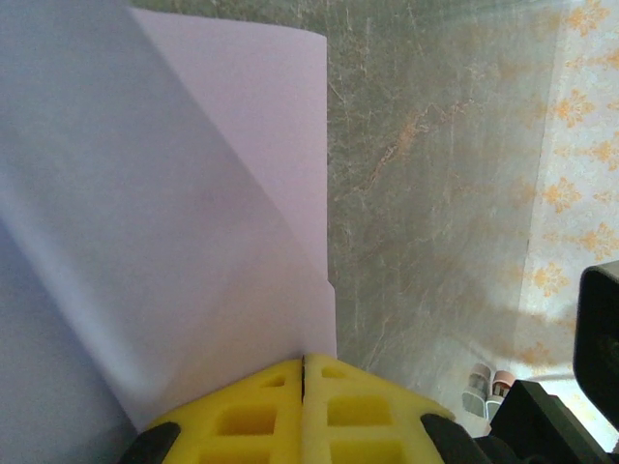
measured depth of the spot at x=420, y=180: 16 cm
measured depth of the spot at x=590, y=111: 61 cm
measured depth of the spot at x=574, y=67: 62 cm
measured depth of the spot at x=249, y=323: 8 cm
